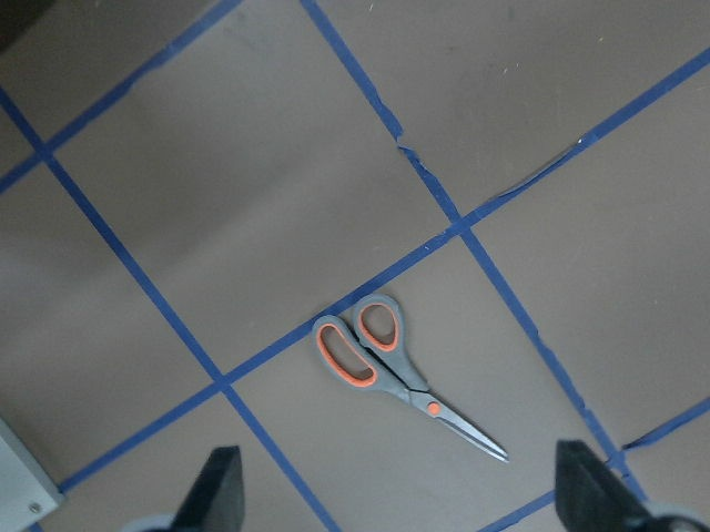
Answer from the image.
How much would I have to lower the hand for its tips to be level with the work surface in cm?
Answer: 25.6cm
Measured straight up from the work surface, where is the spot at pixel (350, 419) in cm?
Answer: 0.0cm
